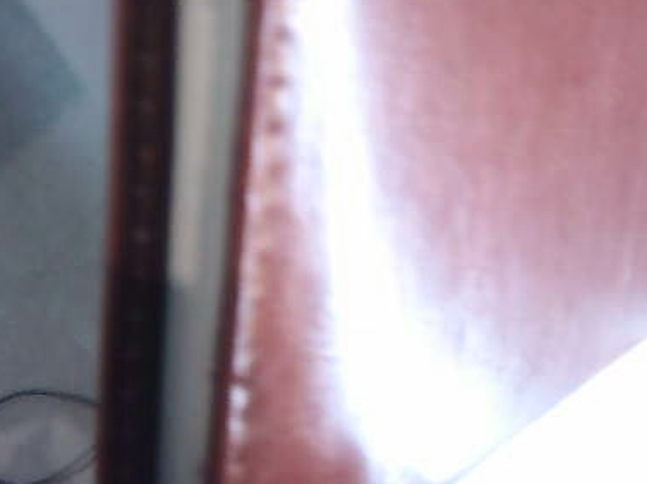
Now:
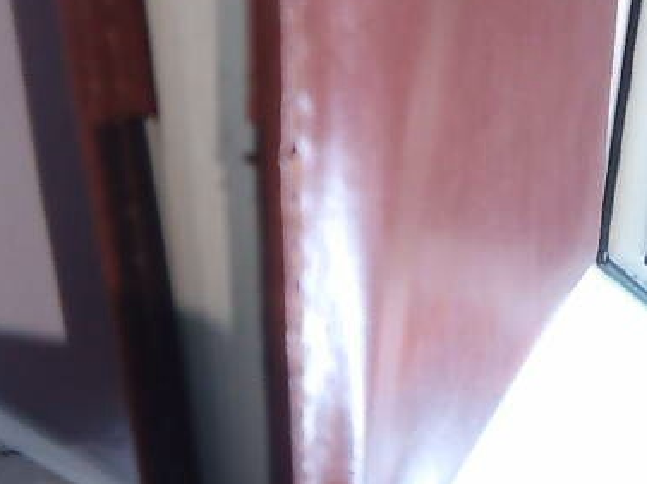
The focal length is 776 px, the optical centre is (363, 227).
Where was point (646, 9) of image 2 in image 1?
out of view
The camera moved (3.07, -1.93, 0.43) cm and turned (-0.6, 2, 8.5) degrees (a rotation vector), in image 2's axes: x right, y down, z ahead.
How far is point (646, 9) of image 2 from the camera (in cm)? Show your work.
Match in image 1: out of view, so can't triangulate
Estimated depth ≈ 34.1 cm
